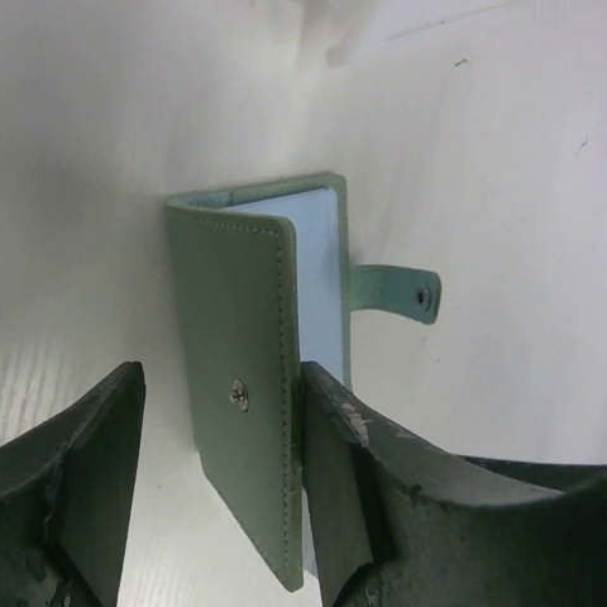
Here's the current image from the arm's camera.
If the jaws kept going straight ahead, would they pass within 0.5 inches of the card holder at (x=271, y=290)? No.
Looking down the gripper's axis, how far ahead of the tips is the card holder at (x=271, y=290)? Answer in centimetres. 0.9 centimetres.
